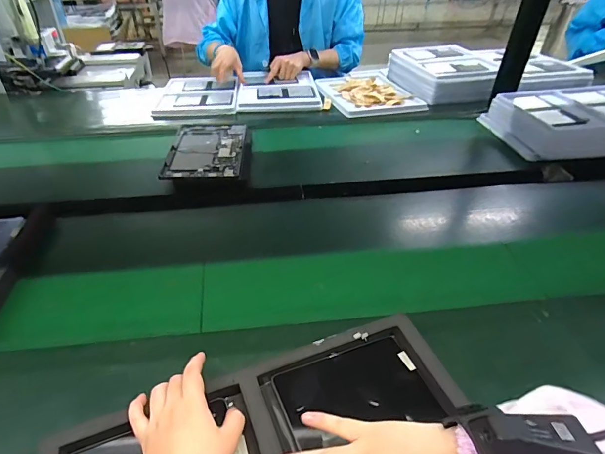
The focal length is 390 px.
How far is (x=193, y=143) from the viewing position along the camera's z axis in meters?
0.895

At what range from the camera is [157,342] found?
19.76 inches

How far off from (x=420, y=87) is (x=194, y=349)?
1.034 m

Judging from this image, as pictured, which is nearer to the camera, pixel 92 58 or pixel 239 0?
pixel 239 0

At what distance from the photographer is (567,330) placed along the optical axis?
0.543 meters

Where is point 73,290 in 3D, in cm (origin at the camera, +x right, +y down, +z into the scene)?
(-33.7, 9.2, 54.4)

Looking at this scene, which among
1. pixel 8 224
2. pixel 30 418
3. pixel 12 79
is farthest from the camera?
pixel 12 79

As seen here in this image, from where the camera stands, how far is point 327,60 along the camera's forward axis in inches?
53.04

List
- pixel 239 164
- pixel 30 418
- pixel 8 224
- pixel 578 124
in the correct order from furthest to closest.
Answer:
pixel 578 124, pixel 239 164, pixel 8 224, pixel 30 418

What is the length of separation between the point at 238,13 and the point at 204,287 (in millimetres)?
1133

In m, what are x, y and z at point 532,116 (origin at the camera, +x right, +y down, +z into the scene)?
(0.526, -0.255, 0.947)

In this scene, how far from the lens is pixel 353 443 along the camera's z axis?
1.124 feet

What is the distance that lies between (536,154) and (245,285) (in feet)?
2.450

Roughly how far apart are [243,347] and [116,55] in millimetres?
1551

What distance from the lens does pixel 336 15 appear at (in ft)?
4.449

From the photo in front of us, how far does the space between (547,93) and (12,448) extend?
1307mm

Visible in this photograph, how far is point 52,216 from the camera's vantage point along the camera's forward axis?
68.2 cm

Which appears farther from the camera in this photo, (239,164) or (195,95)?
(195,95)

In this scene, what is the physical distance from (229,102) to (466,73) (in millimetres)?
690

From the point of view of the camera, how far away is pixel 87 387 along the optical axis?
0.447 metres

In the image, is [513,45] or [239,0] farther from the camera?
[239,0]

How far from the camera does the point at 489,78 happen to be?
115.0 cm

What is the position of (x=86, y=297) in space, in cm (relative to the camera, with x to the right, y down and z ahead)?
(-31.0, 10.2, 53.4)
